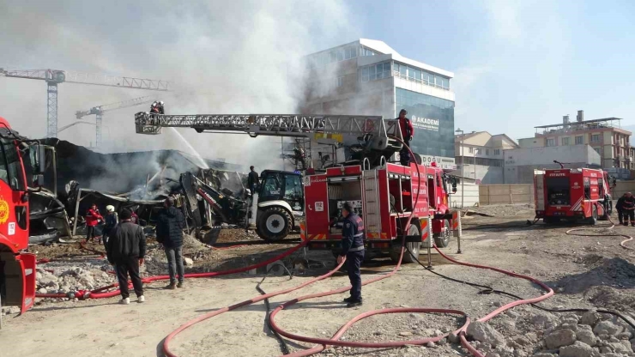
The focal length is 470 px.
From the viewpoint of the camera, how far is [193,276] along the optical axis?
8828 mm

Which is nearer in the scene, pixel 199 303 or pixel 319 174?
pixel 199 303

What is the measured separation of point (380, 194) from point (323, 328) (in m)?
3.89

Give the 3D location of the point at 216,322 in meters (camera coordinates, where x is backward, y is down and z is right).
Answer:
(-5.82, 1.77, -1.24)

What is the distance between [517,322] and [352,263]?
86.2 inches

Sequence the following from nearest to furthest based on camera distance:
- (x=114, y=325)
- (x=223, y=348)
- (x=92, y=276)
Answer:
(x=223, y=348)
(x=114, y=325)
(x=92, y=276)

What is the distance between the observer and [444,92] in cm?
4953

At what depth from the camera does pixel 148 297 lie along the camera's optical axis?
24.3 ft

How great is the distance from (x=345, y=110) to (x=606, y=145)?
158ft

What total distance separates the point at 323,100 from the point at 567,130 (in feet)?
163

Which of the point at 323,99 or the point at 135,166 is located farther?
the point at 323,99

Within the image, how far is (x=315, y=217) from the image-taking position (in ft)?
31.1

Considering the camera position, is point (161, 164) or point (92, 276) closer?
point (92, 276)

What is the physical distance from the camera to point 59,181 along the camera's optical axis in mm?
16922

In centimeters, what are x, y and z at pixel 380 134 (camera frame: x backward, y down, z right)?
(-1231, -115, 164)

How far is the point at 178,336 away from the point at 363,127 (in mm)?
8810

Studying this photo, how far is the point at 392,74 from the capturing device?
42469 millimetres

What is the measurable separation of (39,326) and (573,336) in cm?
605

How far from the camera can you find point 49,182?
12461mm

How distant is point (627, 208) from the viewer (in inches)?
715

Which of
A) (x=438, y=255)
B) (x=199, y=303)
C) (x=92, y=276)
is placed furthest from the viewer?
(x=438, y=255)

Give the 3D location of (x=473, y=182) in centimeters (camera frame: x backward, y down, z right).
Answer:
(-3872, 32, 1277)

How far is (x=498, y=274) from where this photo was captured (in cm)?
859
